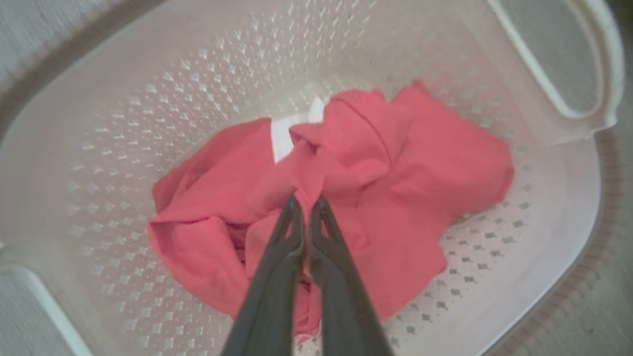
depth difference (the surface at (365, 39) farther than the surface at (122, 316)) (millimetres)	44
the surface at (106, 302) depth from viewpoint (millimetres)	160
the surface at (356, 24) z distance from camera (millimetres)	199
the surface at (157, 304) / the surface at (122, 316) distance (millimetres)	25
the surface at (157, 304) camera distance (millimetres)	190
